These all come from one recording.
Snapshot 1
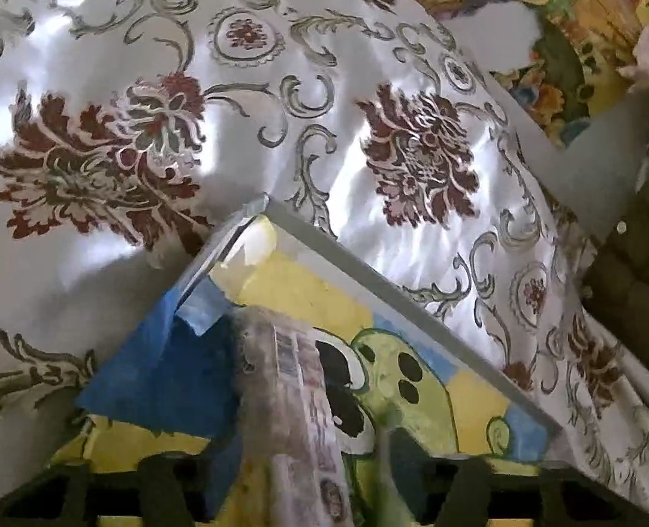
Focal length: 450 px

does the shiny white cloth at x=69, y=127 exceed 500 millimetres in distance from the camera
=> no
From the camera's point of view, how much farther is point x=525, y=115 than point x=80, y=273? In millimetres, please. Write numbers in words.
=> six hundred eighty-seven millimetres
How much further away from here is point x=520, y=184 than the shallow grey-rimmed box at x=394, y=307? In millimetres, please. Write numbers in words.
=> one hundred sixty-eight millimetres
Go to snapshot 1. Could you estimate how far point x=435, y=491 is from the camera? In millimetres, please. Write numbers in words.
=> eighty-nine millimetres
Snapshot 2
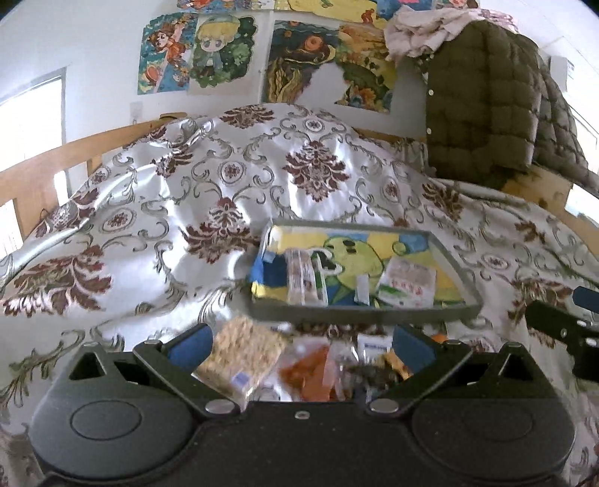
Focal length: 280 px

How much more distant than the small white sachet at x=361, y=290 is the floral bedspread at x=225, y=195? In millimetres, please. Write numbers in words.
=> one hundred twenty-eight millimetres
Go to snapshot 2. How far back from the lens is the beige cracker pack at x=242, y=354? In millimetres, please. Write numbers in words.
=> two hundred seventy-three millimetres
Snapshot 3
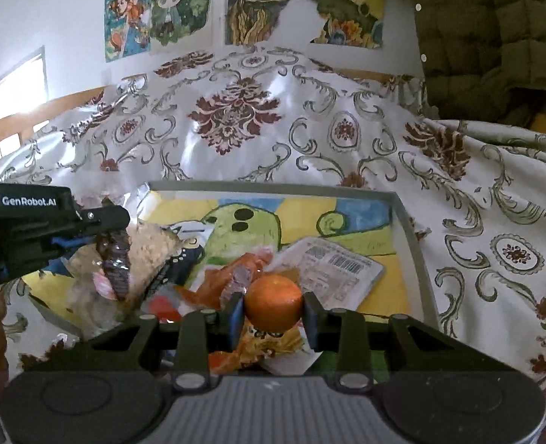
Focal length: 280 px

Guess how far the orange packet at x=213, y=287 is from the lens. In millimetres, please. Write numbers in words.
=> one hundred ninety-five millimetres
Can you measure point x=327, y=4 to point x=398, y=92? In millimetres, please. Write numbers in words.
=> three hundred ninety-three millimetres
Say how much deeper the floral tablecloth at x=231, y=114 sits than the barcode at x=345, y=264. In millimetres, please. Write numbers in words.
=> two hundred two millimetres
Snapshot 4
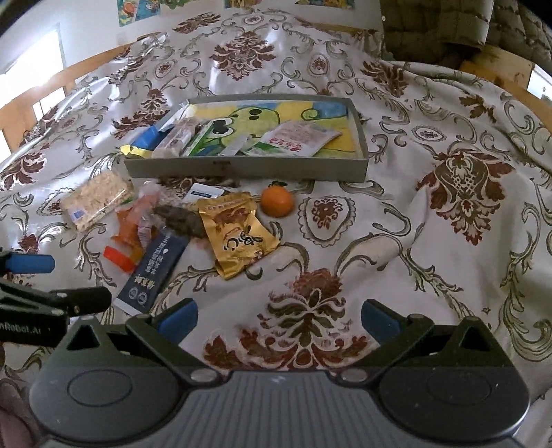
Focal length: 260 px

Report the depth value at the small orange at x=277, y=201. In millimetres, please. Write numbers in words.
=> two hundred sixty-six millimetres
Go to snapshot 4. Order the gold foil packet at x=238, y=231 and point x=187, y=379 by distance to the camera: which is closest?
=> point x=187, y=379
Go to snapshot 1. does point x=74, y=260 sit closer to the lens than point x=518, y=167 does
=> yes
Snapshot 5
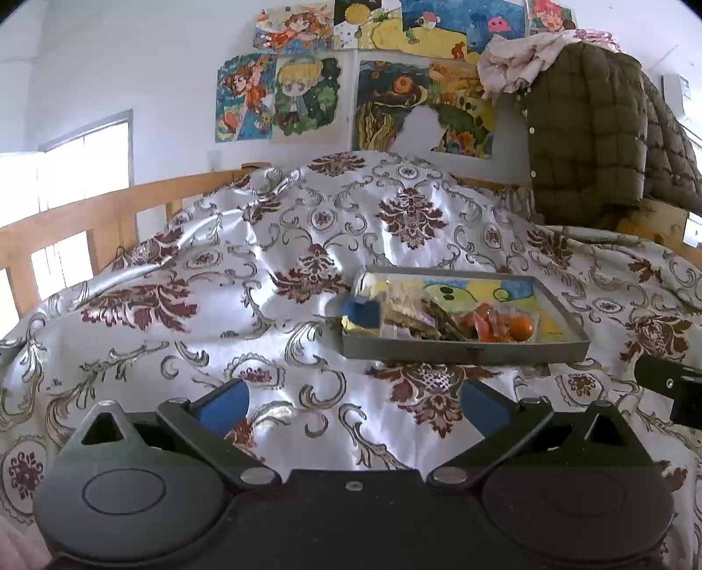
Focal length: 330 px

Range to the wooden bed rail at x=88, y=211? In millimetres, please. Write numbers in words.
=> three hundred ninety-one millimetres
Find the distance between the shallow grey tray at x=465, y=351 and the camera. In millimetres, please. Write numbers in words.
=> three hundred ninety-three millimetres
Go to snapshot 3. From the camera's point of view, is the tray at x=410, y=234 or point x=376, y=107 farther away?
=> point x=376, y=107
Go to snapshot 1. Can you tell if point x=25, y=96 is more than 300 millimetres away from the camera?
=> no
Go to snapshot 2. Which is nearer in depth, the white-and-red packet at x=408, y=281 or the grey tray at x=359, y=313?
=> the grey tray
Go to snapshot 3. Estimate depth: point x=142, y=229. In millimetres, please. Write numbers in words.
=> two hundred fifty-seven millimetres
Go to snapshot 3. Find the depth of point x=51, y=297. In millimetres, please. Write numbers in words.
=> one hundred ninety-one millimetres
